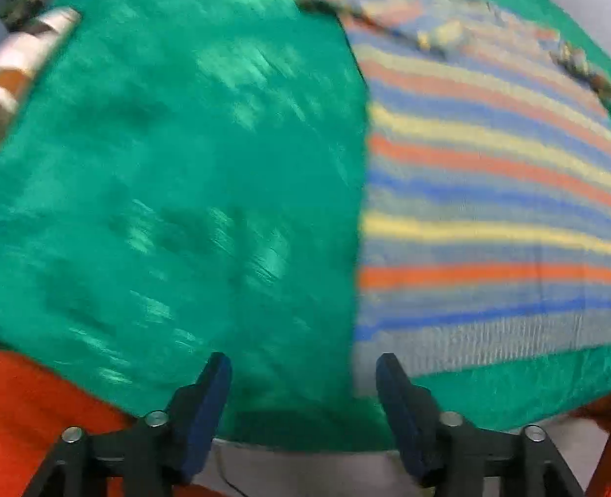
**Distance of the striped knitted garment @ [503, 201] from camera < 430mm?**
yes

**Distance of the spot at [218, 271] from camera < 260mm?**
yes

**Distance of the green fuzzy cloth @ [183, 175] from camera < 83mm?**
no

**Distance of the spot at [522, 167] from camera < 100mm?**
no

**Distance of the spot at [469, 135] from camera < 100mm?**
no

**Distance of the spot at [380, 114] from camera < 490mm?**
yes

